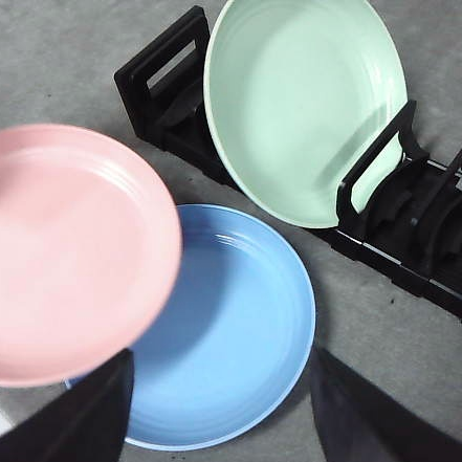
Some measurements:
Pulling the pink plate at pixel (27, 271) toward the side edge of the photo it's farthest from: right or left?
Right

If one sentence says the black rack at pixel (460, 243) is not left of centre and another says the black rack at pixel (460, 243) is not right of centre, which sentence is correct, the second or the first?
The first

